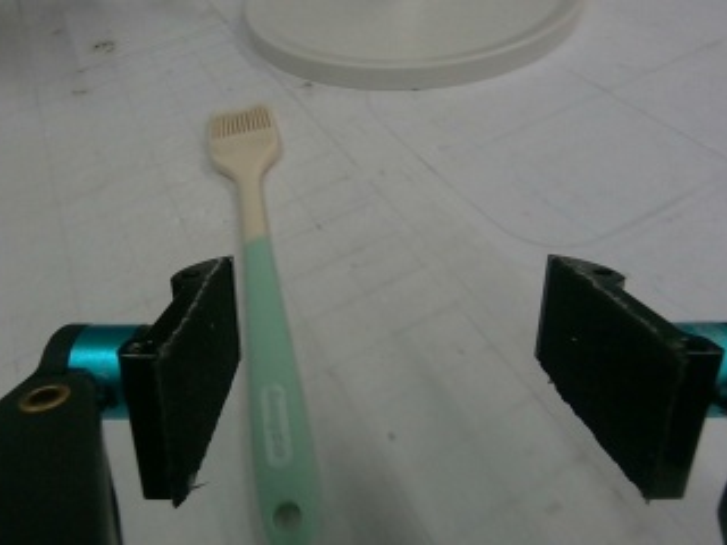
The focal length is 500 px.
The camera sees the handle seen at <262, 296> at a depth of 17 centimetres.
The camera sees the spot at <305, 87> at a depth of 26 centimetres.
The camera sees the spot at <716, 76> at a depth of 24 centimetres.
